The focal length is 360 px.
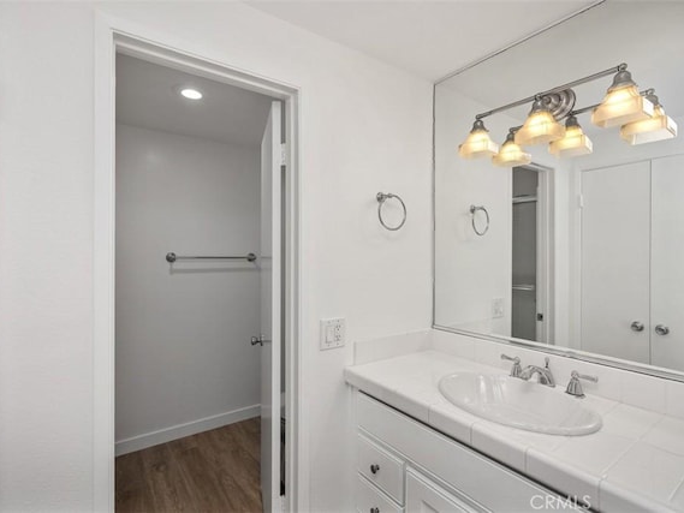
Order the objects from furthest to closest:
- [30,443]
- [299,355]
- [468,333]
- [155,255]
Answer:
[155,255] → [468,333] → [299,355] → [30,443]

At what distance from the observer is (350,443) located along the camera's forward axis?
1.55 m

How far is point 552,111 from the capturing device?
56.0 inches

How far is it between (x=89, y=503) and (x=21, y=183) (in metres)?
0.93

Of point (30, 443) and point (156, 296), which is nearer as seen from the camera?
point (30, 443)

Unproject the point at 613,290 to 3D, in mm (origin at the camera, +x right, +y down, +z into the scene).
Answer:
(1000, 124, 1321)

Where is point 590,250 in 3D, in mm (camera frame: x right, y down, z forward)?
(948, -23, 1367)

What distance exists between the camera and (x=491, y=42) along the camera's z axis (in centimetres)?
154

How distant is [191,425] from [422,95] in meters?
2.75

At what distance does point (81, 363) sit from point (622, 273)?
5.91 feet

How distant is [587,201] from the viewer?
1363 mm

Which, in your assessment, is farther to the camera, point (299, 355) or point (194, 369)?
point (194, 369)

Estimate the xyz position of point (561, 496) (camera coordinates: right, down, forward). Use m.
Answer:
(0.53, 0.57, 0.86)

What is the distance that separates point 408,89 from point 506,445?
5.22 feet

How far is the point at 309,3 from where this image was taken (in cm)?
130

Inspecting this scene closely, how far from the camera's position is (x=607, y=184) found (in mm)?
1310

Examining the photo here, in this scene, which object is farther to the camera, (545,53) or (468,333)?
(468,333)

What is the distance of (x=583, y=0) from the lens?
128cm

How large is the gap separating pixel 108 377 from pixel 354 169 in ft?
3.88

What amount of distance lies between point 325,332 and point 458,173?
3.41 ft

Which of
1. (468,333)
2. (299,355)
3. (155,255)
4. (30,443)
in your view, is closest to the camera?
(30,443)

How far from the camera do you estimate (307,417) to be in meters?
1.47

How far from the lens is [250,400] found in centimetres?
297
